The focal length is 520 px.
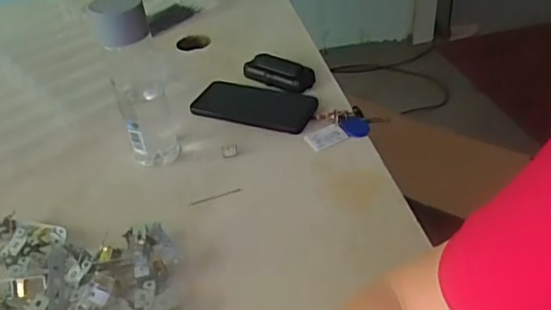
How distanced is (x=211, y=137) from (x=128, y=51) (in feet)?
0.568

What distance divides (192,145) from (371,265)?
11.09 inches

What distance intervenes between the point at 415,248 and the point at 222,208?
209 millimetres

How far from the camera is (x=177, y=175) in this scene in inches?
24.74

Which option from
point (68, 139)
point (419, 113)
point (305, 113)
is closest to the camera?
point (68, 139)

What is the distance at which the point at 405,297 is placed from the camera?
369mm

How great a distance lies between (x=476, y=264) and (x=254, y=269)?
0.244 m

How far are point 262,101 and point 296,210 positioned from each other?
0.234m

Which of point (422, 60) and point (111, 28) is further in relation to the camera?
point (422, 60)

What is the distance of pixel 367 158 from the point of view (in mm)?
623

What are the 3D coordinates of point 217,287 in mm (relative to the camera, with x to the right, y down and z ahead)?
(-55, 125, 496)

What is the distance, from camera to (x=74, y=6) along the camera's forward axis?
3.121ft

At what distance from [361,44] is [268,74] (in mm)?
2103

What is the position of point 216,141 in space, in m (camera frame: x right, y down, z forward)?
(-0.075, -0.017, 0.665)

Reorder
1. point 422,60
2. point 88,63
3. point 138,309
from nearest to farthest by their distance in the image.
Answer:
point 138,309 < point 88,63 < point 422,60

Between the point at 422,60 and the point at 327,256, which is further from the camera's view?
the point at 422,60

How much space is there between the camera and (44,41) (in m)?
0.979

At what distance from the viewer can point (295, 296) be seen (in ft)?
1.610

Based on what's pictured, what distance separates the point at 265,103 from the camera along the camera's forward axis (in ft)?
2.442

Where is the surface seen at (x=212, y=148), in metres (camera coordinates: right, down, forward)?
(-0.079, -0.008, 0.657)

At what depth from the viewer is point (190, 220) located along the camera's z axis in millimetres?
568

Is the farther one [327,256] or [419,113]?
[419,113]

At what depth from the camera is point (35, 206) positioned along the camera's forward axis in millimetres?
640
